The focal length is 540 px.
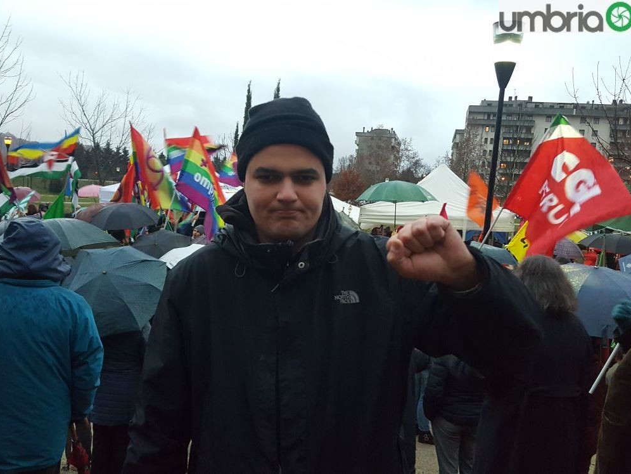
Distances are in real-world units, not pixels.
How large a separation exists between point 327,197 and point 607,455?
1.94 metres

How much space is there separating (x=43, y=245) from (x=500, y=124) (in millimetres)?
3806

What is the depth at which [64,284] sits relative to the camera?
4473 millimetres

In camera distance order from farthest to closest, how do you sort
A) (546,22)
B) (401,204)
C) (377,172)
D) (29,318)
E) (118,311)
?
(377,172) → (401,204) → (546,22) → (118,311) → (29,318)

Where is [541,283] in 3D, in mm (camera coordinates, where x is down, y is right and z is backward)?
(283, 1387, -3286)

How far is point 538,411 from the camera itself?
10.5ft

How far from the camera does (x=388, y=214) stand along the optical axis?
47.1ft

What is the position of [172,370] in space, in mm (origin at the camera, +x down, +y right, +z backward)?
(423, -455, -1717)

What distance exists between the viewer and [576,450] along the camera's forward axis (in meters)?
3.31

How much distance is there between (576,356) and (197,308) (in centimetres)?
251

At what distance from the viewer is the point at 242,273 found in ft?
5.66

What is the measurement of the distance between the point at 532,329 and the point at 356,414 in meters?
0.56

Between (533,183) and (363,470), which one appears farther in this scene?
(533,183)

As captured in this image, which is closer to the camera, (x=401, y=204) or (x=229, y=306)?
(x=229, y=306)

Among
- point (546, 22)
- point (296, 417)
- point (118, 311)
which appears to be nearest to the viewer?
point (296, 417)

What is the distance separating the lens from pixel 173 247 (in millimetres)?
8251

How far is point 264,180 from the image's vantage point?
1748mm

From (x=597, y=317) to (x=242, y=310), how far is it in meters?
3.91

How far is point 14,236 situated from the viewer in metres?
3.16

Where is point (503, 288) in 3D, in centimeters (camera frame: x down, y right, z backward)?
(13, 48, -137)

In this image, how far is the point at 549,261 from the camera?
11.2 feet

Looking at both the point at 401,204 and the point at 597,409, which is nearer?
the point at 597,409

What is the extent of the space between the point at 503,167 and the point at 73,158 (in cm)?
2636
